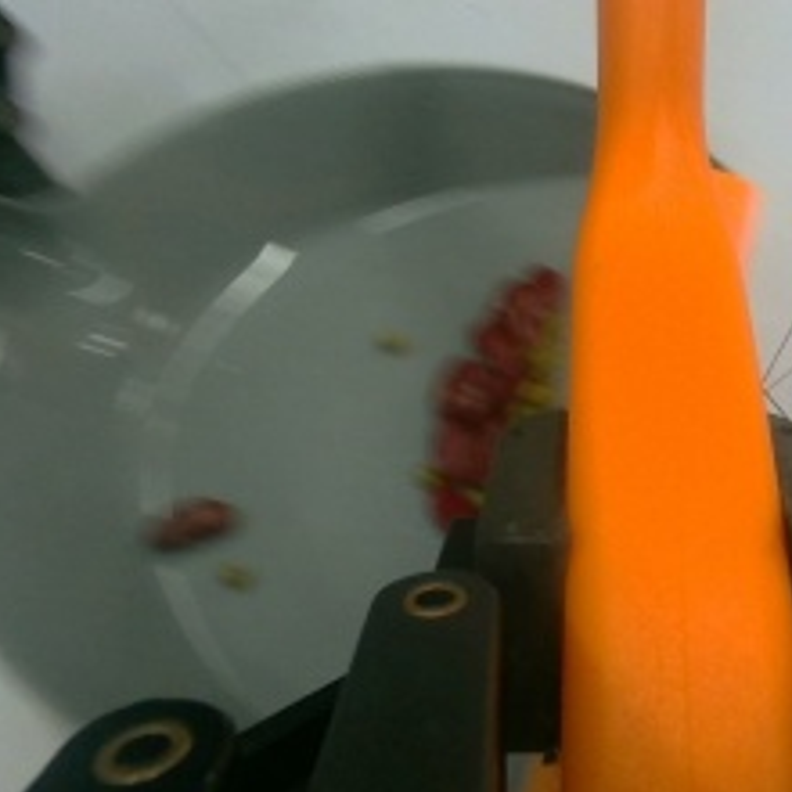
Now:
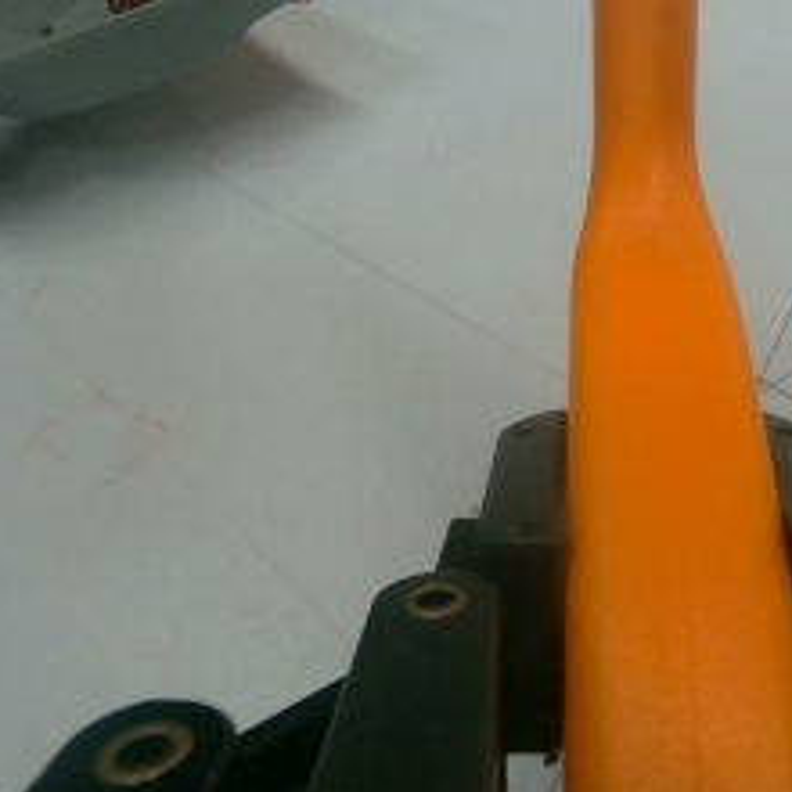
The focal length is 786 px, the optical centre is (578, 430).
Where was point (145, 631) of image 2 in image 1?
out of view
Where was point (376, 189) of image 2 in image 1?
hidden
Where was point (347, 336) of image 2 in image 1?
hidden
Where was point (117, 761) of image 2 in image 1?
on the gripper
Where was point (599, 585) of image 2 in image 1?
moved
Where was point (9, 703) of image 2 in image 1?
out of view
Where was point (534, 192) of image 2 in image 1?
out of view
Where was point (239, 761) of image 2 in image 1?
on the gripper
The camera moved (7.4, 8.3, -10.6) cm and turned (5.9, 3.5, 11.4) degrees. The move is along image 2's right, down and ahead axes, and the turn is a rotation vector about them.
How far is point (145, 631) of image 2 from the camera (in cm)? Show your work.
Match in image 1: out of view, so can't triangulate
Depth by eye: about 19.9 cm
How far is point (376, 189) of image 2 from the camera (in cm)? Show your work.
Match in image 1: hidden, so can't triangulate
Depth by eye: about 30.0 cm
